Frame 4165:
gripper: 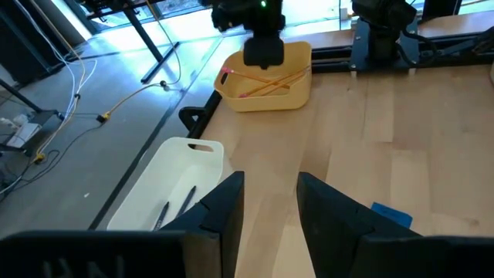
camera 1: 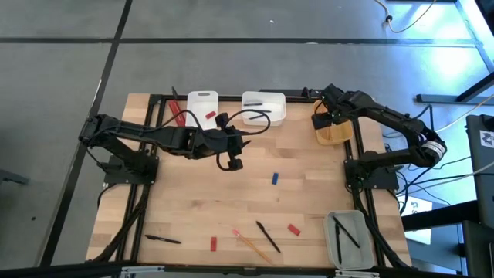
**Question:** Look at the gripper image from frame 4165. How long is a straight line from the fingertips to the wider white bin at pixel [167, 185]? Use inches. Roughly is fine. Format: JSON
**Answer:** {"result_in": 16}

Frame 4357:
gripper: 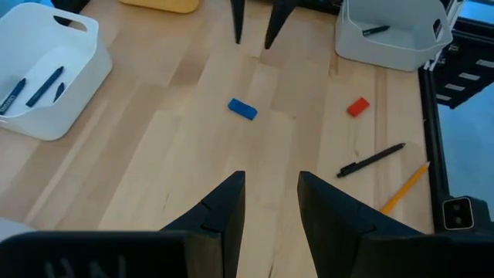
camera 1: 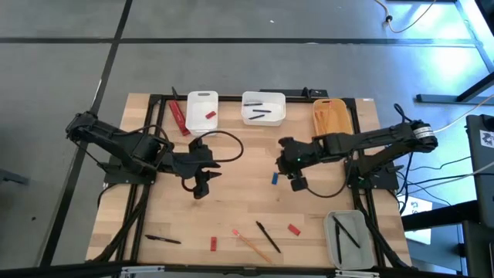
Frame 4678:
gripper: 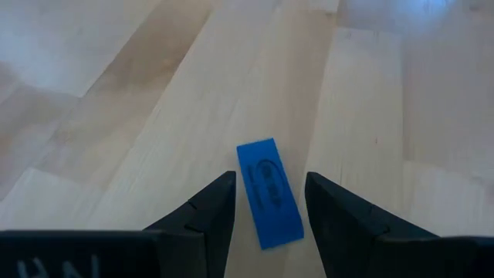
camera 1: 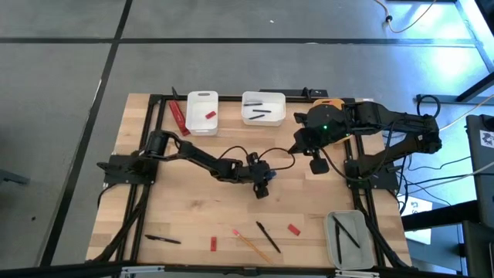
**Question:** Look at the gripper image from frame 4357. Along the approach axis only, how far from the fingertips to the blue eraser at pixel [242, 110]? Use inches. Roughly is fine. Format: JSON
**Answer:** {"result_in": 13}

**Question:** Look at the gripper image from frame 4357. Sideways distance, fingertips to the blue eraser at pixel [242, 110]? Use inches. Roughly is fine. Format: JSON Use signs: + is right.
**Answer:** {"right_in": -1}

